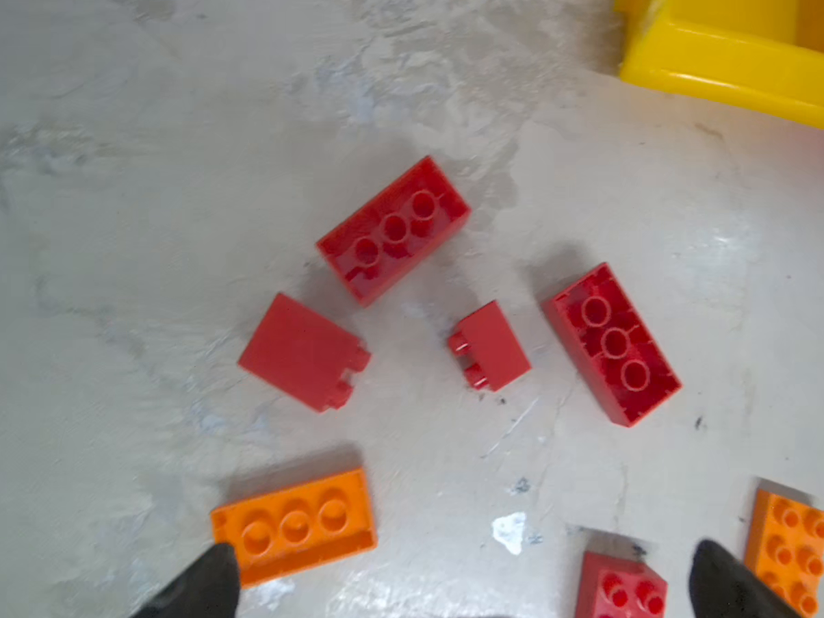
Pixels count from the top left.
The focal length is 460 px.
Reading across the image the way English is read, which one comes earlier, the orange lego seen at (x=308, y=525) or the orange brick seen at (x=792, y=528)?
the orange lego
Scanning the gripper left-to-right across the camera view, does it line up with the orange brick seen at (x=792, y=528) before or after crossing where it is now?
after
